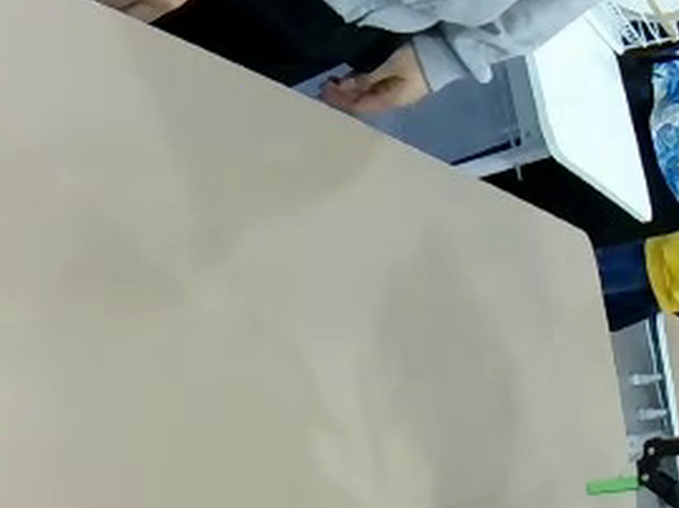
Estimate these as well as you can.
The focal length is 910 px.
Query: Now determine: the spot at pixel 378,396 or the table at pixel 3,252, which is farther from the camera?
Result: The spot at pixel 378,396.
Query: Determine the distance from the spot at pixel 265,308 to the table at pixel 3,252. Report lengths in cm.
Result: Approx. 20.1 centimetres.
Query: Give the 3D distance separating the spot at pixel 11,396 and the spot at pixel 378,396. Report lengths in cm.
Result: Approx. 32.6 centimetres.
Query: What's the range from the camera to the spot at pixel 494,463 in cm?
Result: Approx. 81.0 centimetres.
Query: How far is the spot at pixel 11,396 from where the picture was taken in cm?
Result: Approx. 39.9 centimetres.
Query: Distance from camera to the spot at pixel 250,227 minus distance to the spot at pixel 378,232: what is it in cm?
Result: Approx. -14.1 centimetres.
